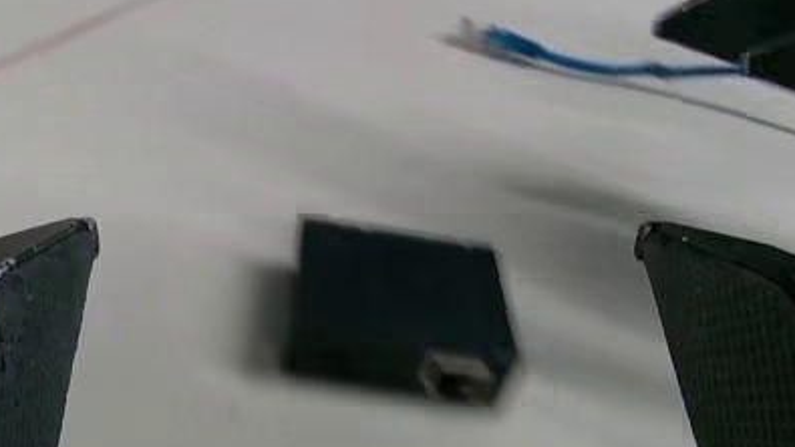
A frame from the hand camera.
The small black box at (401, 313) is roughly 4.9cm across.
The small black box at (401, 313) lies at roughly 18.0cm from the camera.
